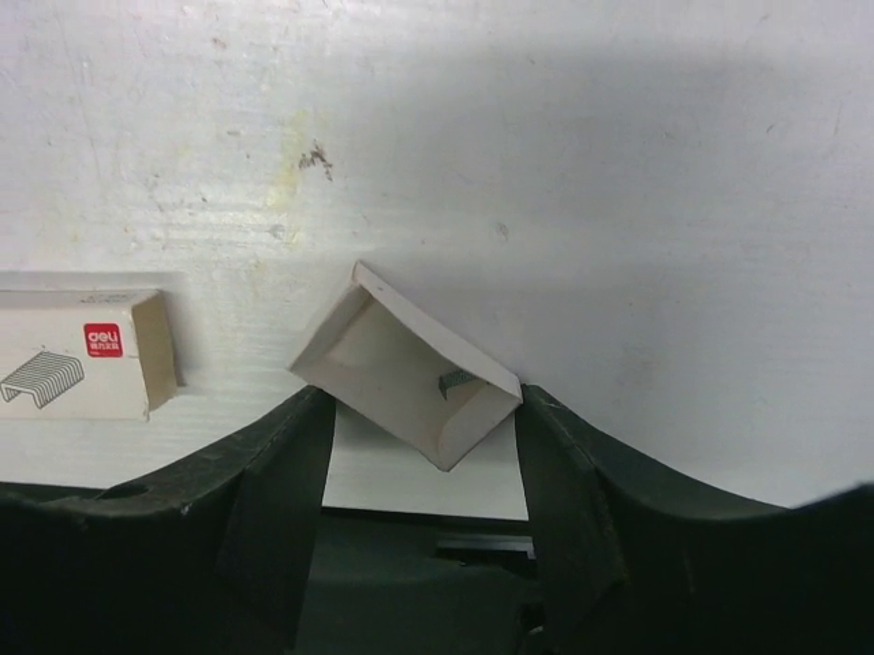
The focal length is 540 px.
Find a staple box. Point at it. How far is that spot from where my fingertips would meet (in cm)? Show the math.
Where the fingertips would meet: at (423, 393), depth ≈ 14.9 cm
Staple box: at (81, 358), depth ≈ 12.7 cm
Ahead = object depth - fingertip depth = 12.7 - 14.9 = -2.2 cm
Right of the fingertips ≈ -8.2 cm
Down from the fingertips ≈ -1.1 cm
Straight-line distance = √(ahead² + right² + down²) = √((-2.2)² + (-8.2)² + (-1.1)²) = 8.6 cm
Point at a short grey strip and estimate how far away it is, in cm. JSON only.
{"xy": [455, 382], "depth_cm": 14.2}
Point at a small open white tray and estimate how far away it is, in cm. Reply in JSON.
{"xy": [398, 358], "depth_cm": 13.9}
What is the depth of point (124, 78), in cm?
11.6
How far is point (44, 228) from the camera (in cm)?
13.1
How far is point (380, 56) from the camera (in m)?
0.113
